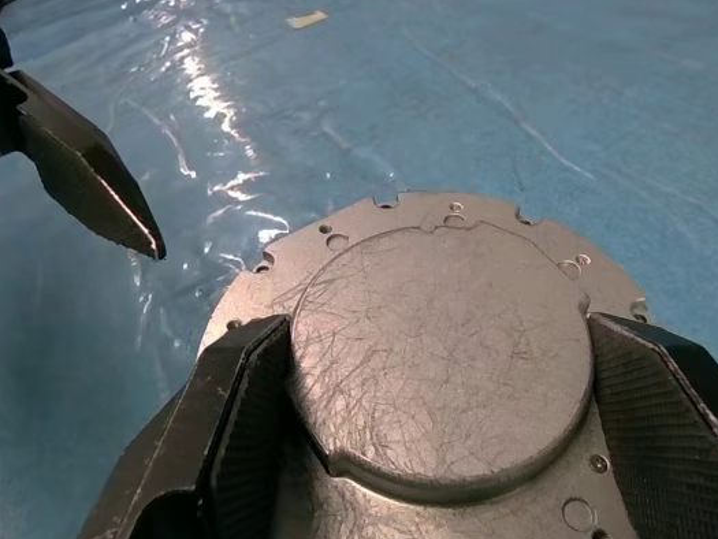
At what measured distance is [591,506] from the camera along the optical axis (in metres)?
0.079

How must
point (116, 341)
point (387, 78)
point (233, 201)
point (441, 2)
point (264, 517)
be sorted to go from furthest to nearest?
point (441, 2), point (387, 78), point (233, 201), point (116, 341), point (264, 517)

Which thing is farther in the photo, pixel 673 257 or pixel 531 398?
pixel 673 257

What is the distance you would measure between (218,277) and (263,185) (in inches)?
2.18

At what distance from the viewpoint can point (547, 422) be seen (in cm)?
8.4

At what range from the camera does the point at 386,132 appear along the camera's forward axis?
25.1cm

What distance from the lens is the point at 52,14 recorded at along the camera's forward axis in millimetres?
594

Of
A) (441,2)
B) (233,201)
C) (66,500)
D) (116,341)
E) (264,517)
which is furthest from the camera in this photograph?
(441,2)

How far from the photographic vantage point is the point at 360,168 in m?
0.234

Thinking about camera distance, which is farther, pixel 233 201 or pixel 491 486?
pixel 233 201

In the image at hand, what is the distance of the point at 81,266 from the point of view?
24.0cm

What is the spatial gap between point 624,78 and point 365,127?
116 millimetres

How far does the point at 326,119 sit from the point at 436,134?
63mm

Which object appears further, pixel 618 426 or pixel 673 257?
pixel 673 257

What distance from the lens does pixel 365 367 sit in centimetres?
9.2

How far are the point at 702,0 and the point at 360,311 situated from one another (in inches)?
10.86

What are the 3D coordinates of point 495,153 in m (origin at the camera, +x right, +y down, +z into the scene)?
(0.055, -0.046, 0.217)

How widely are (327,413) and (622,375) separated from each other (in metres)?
0.048

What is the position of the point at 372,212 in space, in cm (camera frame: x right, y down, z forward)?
(0.3, -1.3, 12.4)

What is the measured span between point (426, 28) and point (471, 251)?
0.834 ft

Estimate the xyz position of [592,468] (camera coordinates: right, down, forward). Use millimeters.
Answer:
(37, 32, 84)

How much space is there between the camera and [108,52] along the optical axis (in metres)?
0.447

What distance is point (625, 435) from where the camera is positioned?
0.081m
